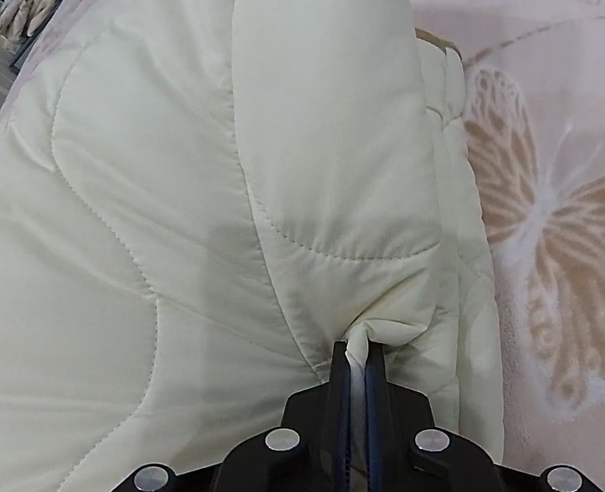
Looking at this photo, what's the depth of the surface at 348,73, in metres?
Approximately 0.103 metres.

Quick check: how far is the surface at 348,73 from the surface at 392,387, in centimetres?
~8.0 centimetres

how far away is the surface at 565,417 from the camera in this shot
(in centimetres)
It's roughly 10.2 centimetres from the lens.

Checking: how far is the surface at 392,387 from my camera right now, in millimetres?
Approximately 97 millimetres.

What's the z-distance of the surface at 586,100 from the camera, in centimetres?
About 13.4 centimetres from the camera.

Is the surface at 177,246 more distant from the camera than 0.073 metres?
Yes

